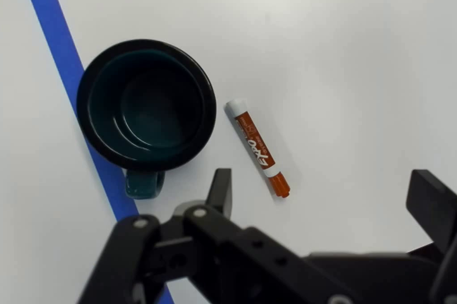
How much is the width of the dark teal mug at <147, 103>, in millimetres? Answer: 103 millimetres.
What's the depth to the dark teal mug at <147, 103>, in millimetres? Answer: 324 millimetres.
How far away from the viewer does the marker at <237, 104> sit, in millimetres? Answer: 346 millimetres.
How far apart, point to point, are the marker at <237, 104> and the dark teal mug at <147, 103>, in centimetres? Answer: 9.0 centimetres.
